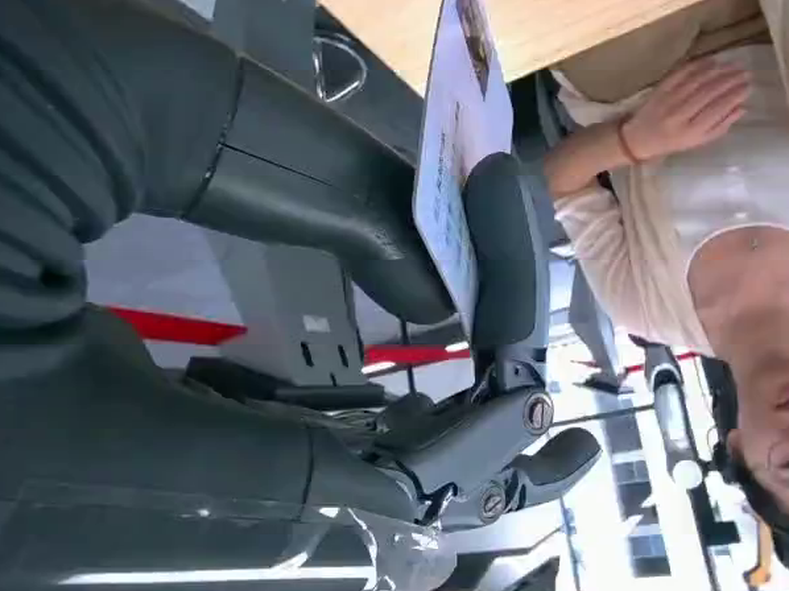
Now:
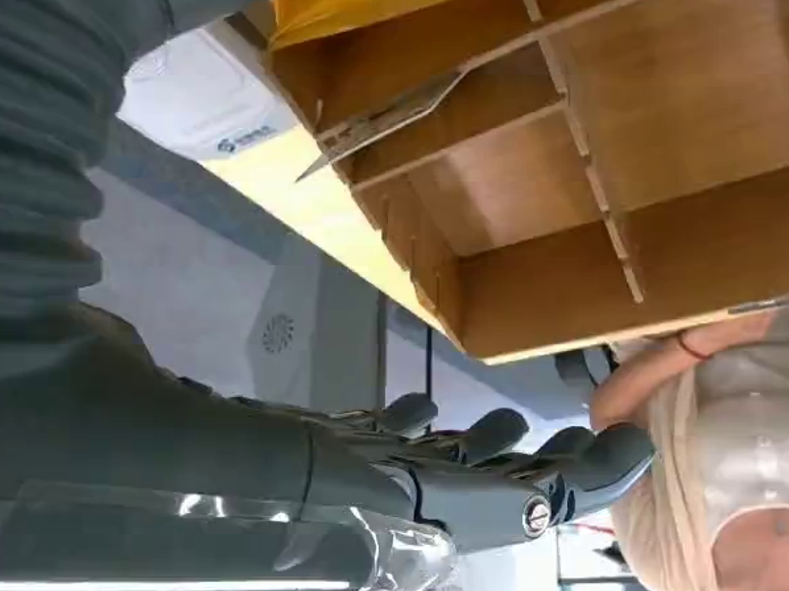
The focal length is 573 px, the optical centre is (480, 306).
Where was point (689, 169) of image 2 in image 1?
out of view
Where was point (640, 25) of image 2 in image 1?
out of view
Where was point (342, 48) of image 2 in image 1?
out of view
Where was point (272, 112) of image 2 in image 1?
out of view
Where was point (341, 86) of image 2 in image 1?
out of view
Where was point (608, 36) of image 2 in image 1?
out of view
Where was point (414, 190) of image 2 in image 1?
out of view
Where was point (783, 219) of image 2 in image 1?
out of view
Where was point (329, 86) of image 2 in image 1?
out of view
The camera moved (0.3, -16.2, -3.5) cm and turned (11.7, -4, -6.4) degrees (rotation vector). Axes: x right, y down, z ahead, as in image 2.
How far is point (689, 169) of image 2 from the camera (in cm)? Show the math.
Same point in image 1: out of view, so can't triangulate
Depth: about 27.4 cm
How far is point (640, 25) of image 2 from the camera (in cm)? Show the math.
Same point in image 1: out of view, so can't triangulate
Depth: about 22.6 cm
